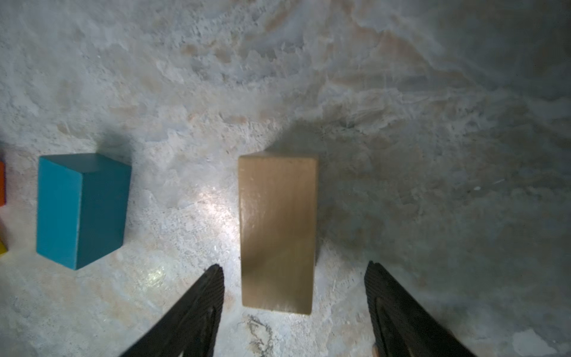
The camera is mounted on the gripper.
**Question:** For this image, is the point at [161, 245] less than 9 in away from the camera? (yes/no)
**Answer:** Yes.

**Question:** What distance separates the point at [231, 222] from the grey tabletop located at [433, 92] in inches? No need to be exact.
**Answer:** 4 in.

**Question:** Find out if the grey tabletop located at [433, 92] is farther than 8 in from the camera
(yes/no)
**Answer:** No.

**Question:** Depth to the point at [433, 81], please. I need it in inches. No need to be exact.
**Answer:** 3 in.

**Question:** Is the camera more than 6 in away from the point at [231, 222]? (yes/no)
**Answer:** No.

